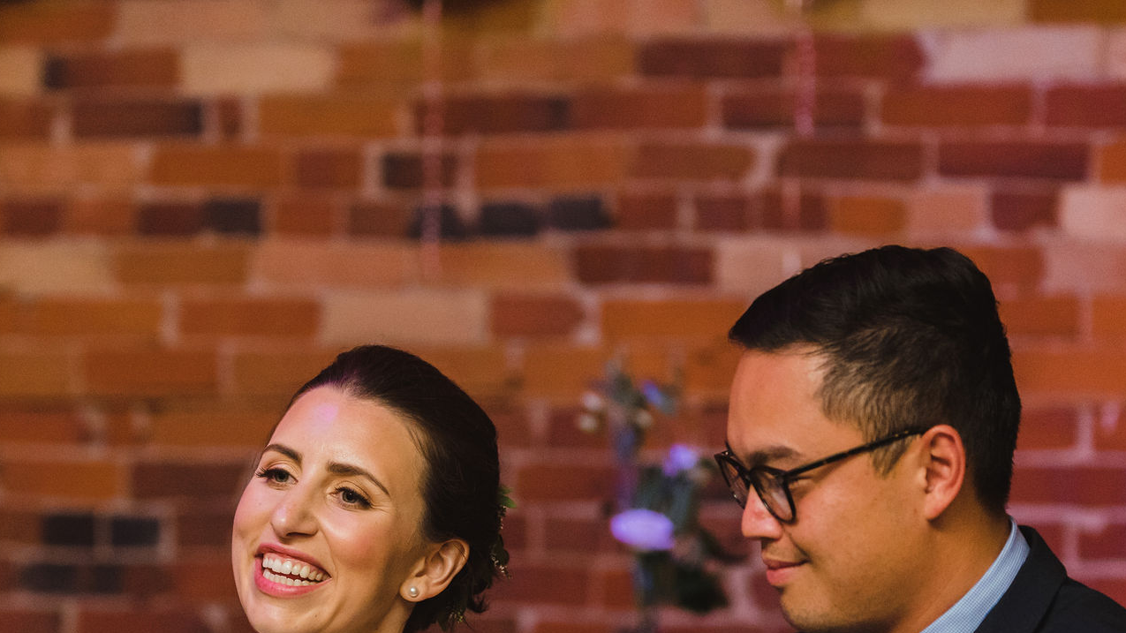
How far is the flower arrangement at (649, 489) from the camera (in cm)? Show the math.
Endpoints: (618, 362), (689, 611)
True span ≈ 34.5 cm
Span in pixels = sqrt((689 - 618)^2 + (611 - 362)^2) = 259 px
Focal length ≈ 6190 px
Depth = focal length * true span / span in pixels = 6190 * 34.5 / 259 = 824.5 cm
